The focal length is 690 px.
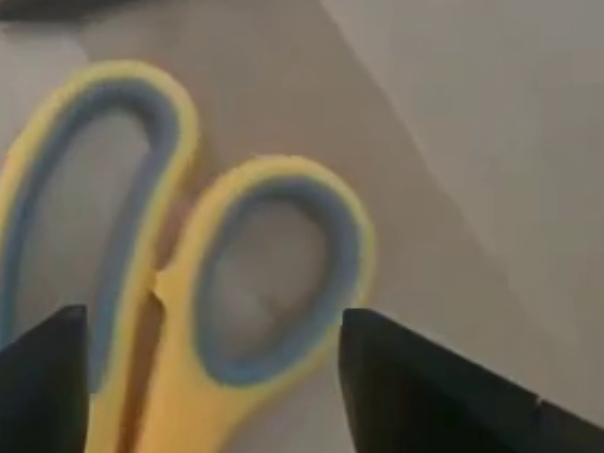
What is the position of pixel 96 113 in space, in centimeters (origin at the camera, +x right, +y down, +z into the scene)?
(-4.0, -2.2, 13.1)

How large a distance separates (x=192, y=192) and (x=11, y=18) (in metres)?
0.050

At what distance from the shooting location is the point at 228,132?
0.463 ft

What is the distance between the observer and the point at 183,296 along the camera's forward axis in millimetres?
128

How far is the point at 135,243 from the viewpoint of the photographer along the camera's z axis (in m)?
0.127

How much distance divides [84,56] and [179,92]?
0.021 m

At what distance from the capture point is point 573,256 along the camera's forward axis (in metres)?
0.165

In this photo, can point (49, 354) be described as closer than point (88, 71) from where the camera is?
Yes

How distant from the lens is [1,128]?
0.413ft

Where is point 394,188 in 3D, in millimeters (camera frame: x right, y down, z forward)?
(18, -8, 152)

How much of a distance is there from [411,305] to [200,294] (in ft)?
0.151

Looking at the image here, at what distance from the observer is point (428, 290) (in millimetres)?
153

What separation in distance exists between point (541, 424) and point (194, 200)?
7.9 centimetres

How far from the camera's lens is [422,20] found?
15.7cm

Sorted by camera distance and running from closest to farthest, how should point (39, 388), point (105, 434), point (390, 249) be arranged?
point (39, 388) < point (105, 434) < point (390, 249)

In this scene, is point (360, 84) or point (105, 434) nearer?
point (105, 434)

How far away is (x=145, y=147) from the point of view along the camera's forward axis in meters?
0.135

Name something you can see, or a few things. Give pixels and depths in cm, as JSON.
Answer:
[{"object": "yellow-handled scissors", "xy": [186, 411], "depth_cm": 12.8}]
